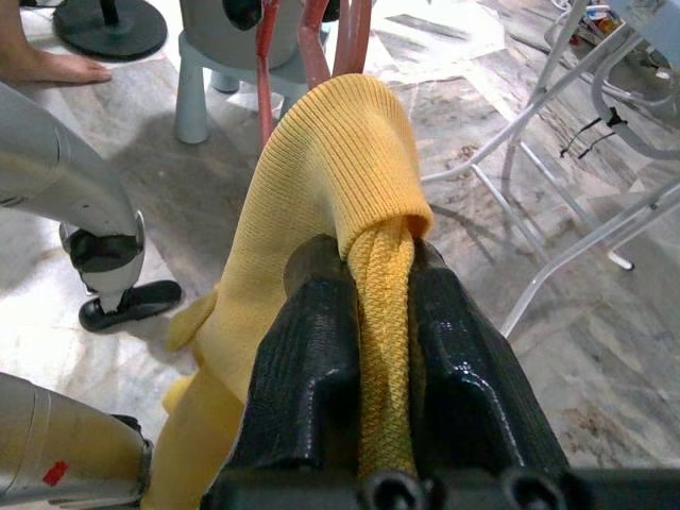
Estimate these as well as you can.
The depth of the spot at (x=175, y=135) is 111 cm.
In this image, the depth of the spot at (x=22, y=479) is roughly 32 cm.
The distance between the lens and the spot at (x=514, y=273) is 115 cm.
